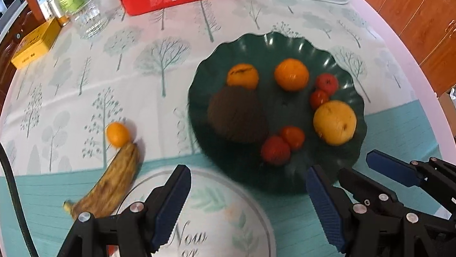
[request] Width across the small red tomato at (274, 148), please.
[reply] Somewhere near 1.3 in.
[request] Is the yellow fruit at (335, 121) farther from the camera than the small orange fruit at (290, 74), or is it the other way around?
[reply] The small orange fruit sits farther back.
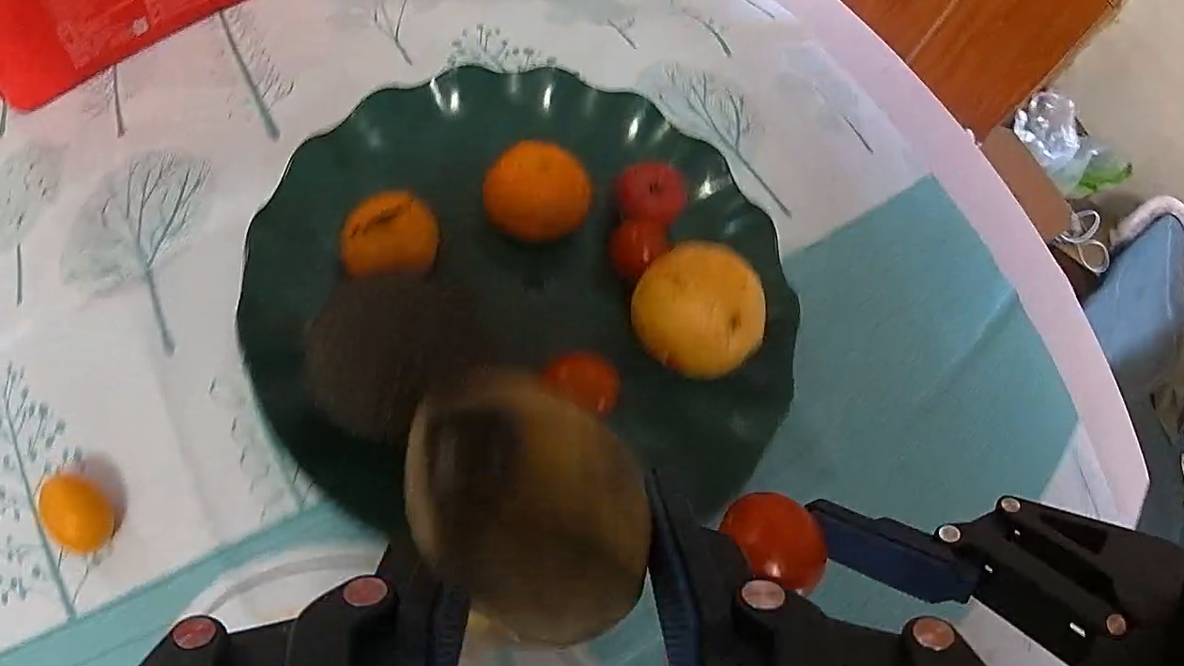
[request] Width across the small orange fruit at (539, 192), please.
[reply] Somewhere near 1.8 in.
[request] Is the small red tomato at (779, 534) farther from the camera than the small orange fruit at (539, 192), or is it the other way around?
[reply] The small orange fruit sits farther back.
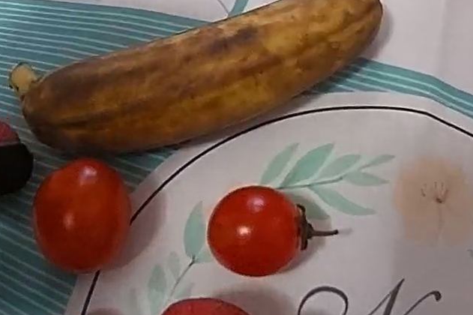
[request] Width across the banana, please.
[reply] Somewhere near 1.4 in.
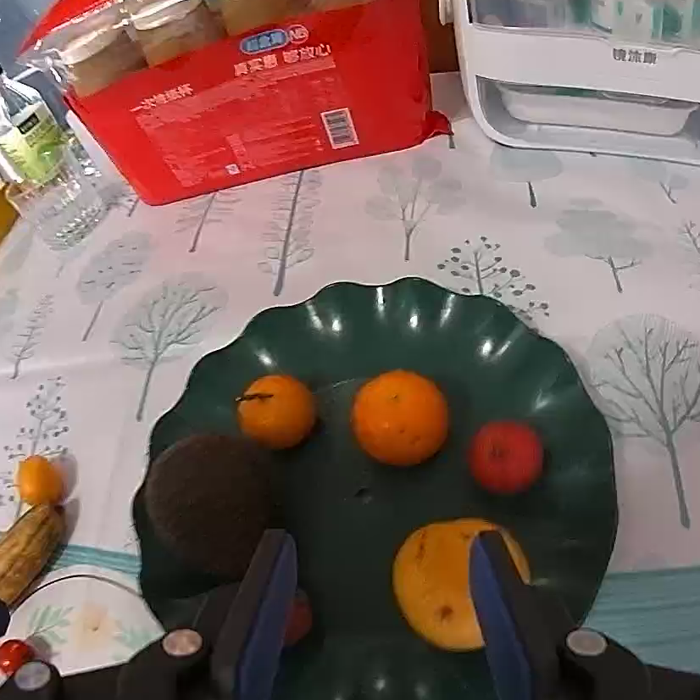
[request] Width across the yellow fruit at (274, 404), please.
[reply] Somewhere near 1.6 in.
